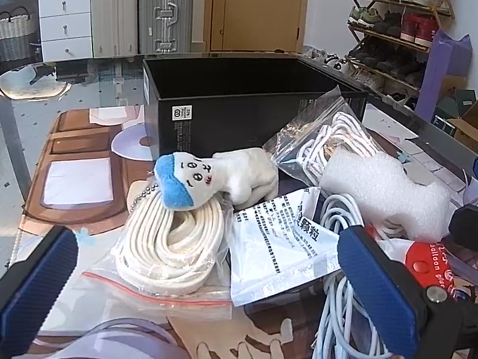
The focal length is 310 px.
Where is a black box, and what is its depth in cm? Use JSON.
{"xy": [206, 103], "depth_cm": 20.0}
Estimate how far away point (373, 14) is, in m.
1.597
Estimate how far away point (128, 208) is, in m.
0.212
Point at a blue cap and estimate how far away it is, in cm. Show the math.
Pixel: (175, 194)
Edge pixels: (159, 157), (181, 210)
Apparent size = √((181 - 159)² + (210 - 157)²) = 57 px
True size ≈ 3.4 cm
Depth = focal length · true size / apparent size = 310 · 3.4 / 57 = 18.5 cm
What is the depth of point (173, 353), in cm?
12.0
